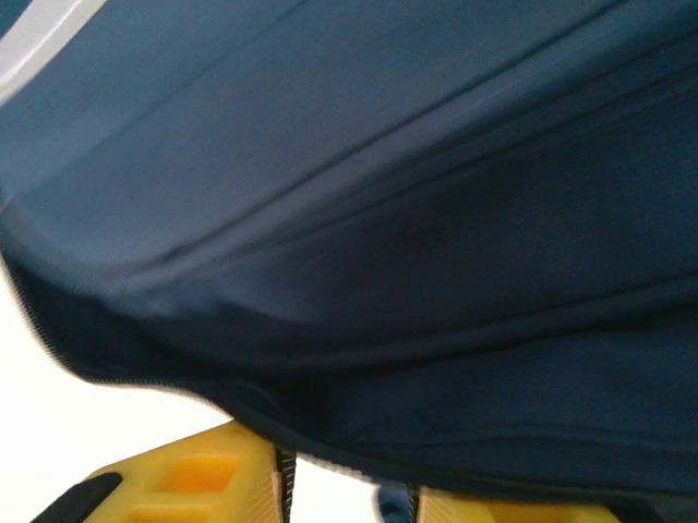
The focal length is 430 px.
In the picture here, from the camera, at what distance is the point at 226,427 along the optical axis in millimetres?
80

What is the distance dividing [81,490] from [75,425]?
22.9 cm

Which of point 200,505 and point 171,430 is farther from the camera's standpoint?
point 171,430

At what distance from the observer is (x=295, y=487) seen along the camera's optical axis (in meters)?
0.190

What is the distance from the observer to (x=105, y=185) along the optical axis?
0.648 feet

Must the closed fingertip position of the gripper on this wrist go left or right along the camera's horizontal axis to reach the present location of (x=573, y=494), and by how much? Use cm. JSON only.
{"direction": "right", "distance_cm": 3.0}

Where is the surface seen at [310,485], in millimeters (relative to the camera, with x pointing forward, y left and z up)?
(189, 17, -97)

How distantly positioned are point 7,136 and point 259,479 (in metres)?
0.238

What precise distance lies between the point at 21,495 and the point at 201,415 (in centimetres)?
17.2

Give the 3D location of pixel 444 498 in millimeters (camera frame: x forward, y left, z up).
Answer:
(61, -14, -34)

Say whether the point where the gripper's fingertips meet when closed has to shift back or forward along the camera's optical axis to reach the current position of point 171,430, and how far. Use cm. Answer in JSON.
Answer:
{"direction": "forward", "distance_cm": 12.4}

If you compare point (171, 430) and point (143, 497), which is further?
point (171, 430)

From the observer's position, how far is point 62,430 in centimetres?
25.2

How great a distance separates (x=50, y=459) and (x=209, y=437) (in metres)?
0.258

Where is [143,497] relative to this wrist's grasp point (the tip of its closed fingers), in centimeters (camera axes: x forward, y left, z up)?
(-3.4, 2.9, 0.3)

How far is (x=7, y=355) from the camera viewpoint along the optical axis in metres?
0.265

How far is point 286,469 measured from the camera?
8.9 centimetres

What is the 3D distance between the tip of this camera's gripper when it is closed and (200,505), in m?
0.041

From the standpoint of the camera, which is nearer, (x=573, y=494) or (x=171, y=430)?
(x=573, y=494)

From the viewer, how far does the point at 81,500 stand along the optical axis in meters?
0.059

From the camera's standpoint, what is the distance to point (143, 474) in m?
0.064

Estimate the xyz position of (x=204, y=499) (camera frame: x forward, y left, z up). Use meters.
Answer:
(0.059, 0.020, -0.032)

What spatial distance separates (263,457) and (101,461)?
226mm

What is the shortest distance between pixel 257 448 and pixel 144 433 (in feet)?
0.619

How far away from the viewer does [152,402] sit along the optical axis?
221 mm
